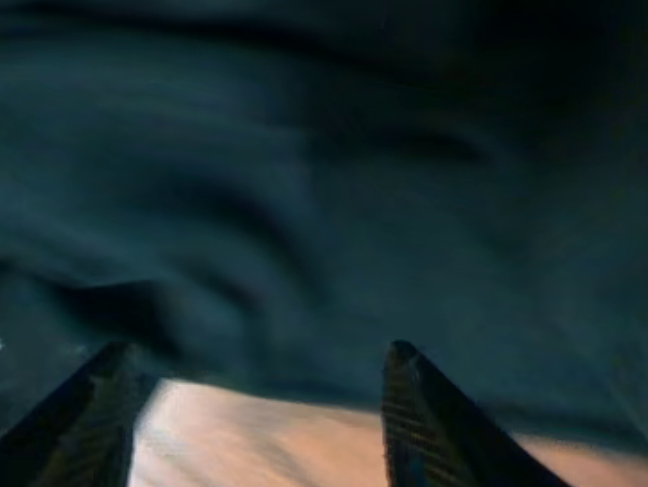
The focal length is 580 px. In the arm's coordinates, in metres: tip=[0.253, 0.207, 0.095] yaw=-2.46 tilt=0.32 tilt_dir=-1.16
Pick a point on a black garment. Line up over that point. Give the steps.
Black garment: at (340, 103)
Spot straight below the gripper: (236, 250)
Error right in the picture ≈ 0.032 m
Error up in the picture ≈ 0.046 m
Picture right, in the arm's axes = (cos(yaw), sin(yaw)) = (cos(-2.46), sin(-2.46)) = (-0.777, -0.630)
Picture up, in the arm's axes = (-sin(yaw), cos(yaw)) = (0.630, -0.777)
Move = error right × picture right + error up × picture up = 0.032 × (-0.777, -0.630) + 0.046 × (0.630, -0.777) = (0.004, -0.056) m
New position = tip + move = (0.253, 0.207) + (0.004, -0.056) = (0.257, 0.151) m
Distance to move = √(0.004² + (-0.056)²) = 0.056 m
Already lined up (within 0.02 m)? 0.056 ≥ 0.02, so no
